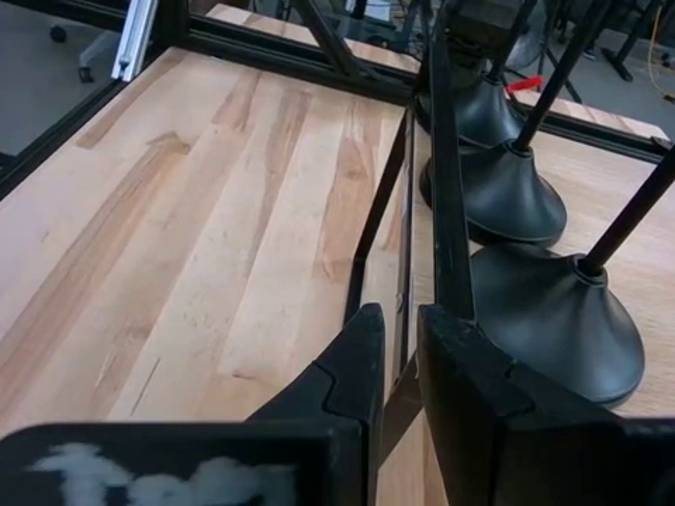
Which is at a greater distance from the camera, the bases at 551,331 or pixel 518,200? pixel 518,200
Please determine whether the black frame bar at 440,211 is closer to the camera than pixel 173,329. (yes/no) yes
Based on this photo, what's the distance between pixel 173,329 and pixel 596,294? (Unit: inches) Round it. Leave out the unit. 10
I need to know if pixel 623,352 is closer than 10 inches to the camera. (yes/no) yes
